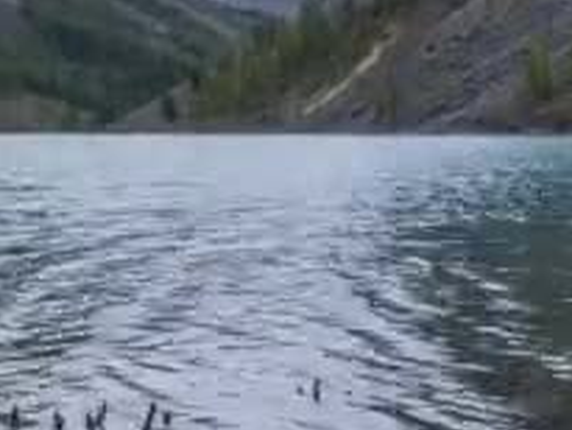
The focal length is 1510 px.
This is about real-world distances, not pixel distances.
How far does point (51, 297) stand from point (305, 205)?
33.5 m

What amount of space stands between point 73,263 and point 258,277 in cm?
573

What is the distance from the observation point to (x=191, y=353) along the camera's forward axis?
27905 millimetres

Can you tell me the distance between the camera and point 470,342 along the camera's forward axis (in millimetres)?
29160

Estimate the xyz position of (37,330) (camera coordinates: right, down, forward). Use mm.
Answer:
(-4948, 2329, 29976)

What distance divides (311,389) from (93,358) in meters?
4.46

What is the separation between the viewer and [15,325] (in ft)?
101

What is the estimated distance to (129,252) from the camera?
1802 inches

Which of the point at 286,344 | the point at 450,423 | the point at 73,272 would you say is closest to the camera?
the point at 450,423

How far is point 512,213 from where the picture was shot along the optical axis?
60115mm

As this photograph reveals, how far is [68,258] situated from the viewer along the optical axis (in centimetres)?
4367

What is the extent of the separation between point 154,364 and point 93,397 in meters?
3.27

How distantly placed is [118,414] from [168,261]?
21266 millimetres

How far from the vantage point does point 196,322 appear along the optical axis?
3170 centimetres

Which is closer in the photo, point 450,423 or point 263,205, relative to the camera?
point 450,423

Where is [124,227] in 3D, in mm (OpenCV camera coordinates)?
(-5894, 471, 55059)

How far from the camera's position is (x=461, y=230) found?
5321 cm

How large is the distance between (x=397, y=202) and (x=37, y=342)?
40.6 meters

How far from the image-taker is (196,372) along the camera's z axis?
2597 cm

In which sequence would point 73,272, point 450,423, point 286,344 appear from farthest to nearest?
1. point 73,272
2. point 286,344
3. point 450,423

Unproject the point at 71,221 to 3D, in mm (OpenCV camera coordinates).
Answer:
(-8244, 286, 57798)

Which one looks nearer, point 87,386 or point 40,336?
point 87,386
